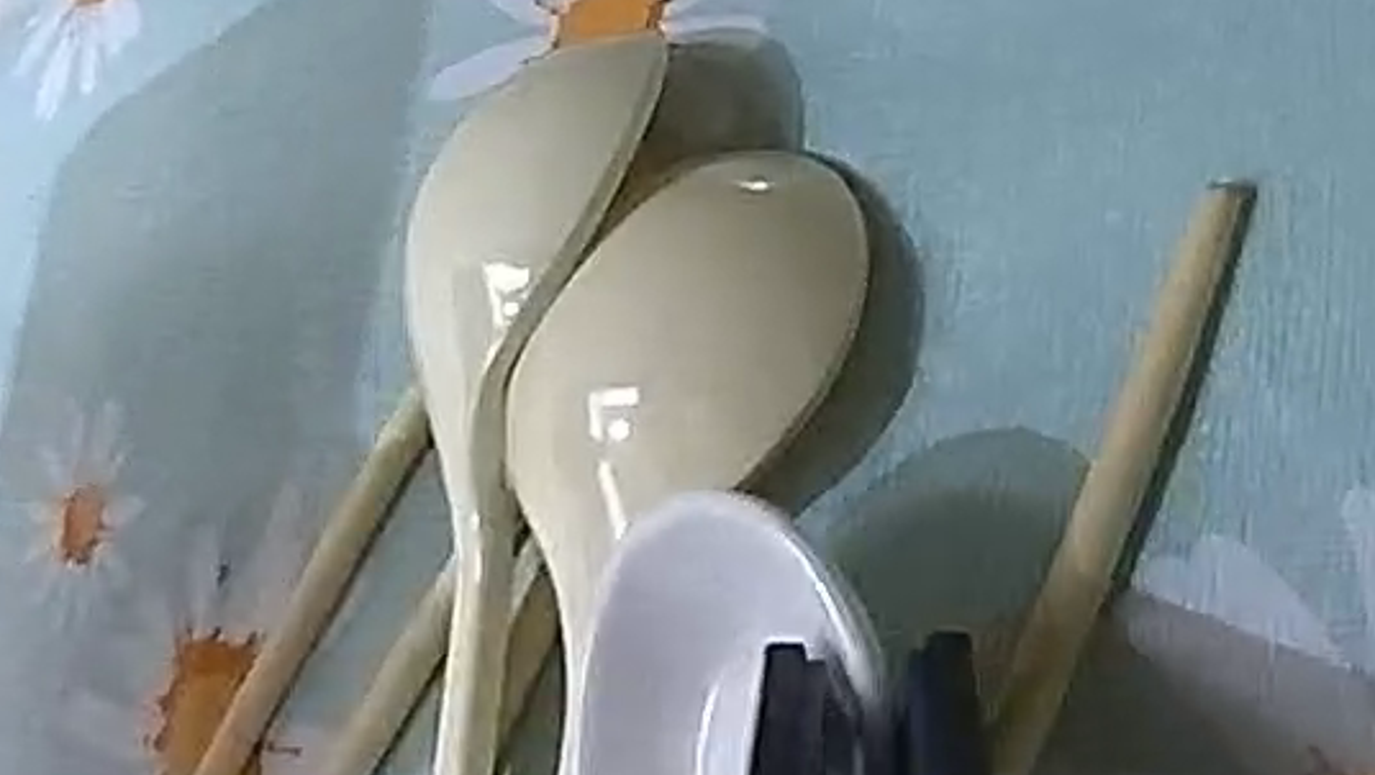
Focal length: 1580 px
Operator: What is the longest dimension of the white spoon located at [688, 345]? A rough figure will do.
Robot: 45 millimetres
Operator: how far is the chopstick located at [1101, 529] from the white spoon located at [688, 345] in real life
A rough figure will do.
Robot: 41 millimetres
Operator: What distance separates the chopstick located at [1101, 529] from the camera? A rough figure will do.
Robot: 132 millimetres
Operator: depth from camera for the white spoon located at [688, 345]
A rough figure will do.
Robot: 144 millimetres
